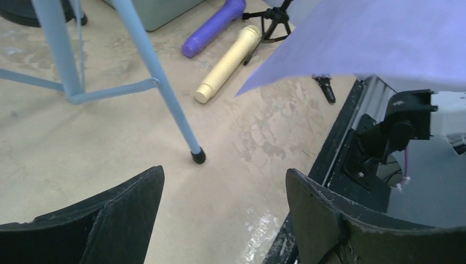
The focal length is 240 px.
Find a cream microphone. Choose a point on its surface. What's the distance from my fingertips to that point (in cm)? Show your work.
Where the fingertips would meet: pixel (224, 172), depth ~ 14.8 cm
Cream microphone: pixel (245, 44), depth ~ 48.1 cm
Forward = object depth - fingertip depth = 48.1 - 14.8 = 33.3 cm
Right of the fingertips ~ 2.6 cm
Down from the fingertips ~ -20.5 cm
Total distance = sqrt(forward**2 + right**2 + down**2) = sqrt(33.3**2 + 2.6**2 + (-20.5)**2) = 39.2 cm
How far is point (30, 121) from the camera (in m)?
0.299
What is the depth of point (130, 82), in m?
0.382
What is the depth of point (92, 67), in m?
0.369
